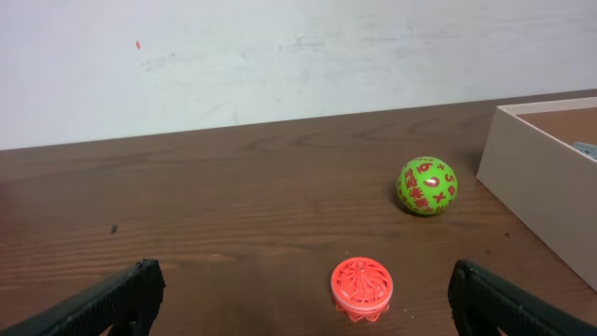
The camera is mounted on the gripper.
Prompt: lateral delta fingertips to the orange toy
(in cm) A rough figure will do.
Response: Best guess: 5 centimeters to the right.

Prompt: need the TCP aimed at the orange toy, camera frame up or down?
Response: Shift down, then it points at the orange toy.

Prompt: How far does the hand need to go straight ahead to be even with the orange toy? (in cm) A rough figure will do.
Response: Roughly 12 centimeters.

